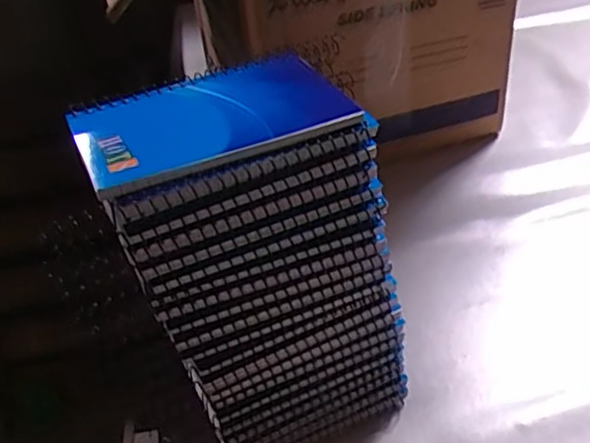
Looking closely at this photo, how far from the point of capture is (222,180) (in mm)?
284

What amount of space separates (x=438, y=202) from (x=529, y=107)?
201mm

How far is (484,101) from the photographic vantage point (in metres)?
0.668

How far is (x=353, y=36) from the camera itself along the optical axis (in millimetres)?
579

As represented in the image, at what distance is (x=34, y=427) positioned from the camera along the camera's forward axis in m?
1.312

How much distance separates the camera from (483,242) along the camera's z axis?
57.1 centimetres

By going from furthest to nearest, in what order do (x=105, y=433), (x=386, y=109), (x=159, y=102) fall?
(x=105, y=433) > (x=386, y=109) > (x=159, y=102)

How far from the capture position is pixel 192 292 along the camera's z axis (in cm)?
31.3

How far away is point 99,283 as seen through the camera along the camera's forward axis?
132.1cm

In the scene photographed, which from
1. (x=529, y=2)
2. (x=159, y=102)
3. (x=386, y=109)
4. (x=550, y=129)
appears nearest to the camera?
(x=159, y=102)

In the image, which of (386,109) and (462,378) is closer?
(462,378)

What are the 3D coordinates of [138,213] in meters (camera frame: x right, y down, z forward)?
(-0.068, -0.004, 0.274)

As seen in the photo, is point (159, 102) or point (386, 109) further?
point (386, 109)

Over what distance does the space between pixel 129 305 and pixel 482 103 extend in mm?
924

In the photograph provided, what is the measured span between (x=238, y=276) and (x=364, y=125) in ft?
0.324

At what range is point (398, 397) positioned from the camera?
1.443 ft

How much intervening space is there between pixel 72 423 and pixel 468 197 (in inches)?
41.19

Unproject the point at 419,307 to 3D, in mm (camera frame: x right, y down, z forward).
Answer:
(105, 72, 529)

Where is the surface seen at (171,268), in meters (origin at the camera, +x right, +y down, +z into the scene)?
(-0.058, 0.022, 0.295)

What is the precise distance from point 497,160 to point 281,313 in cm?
41.6

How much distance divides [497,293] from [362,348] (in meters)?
0.187

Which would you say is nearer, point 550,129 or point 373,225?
point 373,225

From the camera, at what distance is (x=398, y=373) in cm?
42.8
